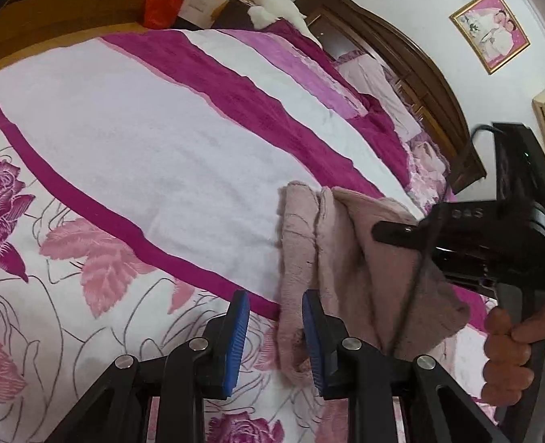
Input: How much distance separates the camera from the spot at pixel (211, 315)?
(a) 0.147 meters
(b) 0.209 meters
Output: a
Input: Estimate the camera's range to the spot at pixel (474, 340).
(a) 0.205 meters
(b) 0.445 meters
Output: b
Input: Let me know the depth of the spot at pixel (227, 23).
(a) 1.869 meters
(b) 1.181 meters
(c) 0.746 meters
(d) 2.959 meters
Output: b
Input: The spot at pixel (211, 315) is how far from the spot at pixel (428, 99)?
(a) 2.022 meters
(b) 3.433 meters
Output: a
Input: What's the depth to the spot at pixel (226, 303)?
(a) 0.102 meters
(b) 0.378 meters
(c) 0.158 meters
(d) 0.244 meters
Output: c
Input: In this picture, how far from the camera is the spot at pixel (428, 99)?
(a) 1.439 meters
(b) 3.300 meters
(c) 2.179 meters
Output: a
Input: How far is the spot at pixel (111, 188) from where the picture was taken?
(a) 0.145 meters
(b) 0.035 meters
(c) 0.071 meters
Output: a
